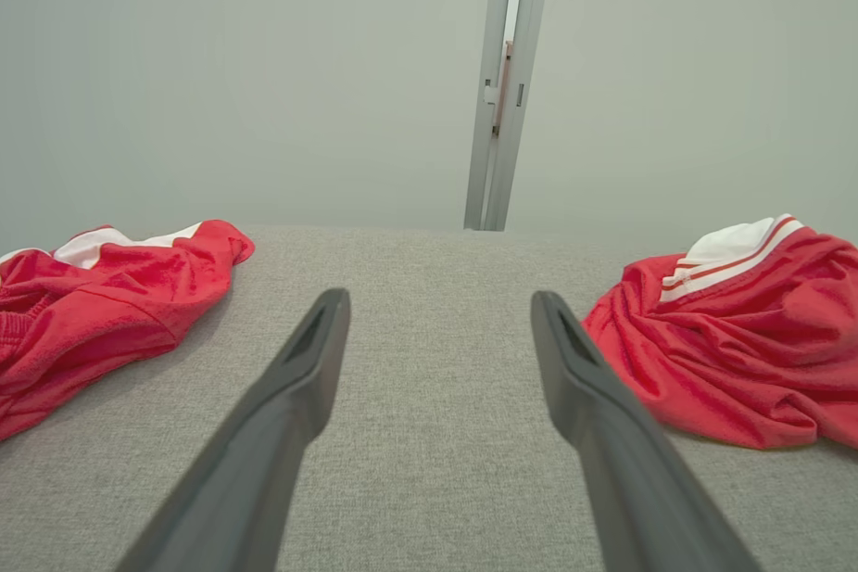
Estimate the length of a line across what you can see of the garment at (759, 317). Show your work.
True size ≈ 14.6 cm
Opposite edges: (743, 445), (773, 219)
Size in the image = sqrt((773 - 743)^2 + (445 - 219)^2) = 228 px
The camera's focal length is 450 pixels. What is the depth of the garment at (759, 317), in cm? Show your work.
Depth = focal length * true size / size in the image = 450 * 14.6 / 228 = 28.8 cm
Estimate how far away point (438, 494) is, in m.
0.226
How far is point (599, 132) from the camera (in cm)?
79.2
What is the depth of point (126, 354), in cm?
27.3
